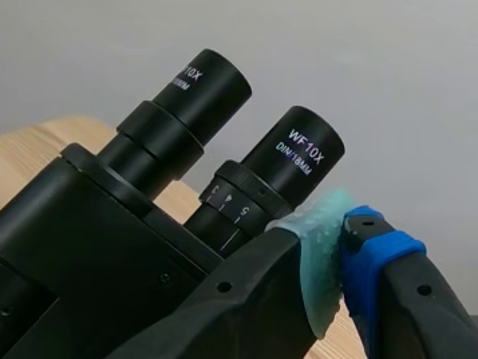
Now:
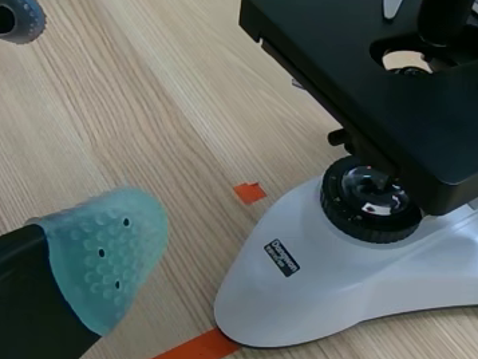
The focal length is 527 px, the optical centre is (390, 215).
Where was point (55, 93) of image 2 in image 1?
out of view
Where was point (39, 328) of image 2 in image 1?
on the gripper
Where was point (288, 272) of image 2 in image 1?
out of view
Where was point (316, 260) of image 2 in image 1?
out of view
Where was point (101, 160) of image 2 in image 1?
out of view
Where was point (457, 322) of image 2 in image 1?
out of view
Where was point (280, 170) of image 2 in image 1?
out of view
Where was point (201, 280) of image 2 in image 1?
out of view
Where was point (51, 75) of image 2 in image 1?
out of view
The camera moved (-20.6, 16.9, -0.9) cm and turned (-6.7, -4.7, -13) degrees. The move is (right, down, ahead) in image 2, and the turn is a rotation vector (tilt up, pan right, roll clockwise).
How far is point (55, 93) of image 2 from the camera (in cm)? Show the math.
Match in image 1: out of view, so can't triangulate
Estimated depth ≈ 40.9 cm
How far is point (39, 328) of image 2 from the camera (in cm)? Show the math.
Match in image 1: it moves with the camera, so can't triangulate
Estimated depth ≈ 8.3 cm
